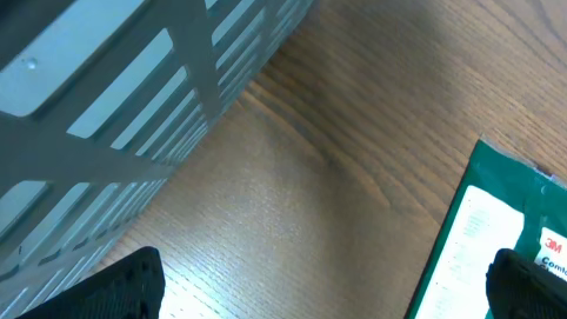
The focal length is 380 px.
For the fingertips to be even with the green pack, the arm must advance 17.7 centimetres.
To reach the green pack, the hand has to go right.
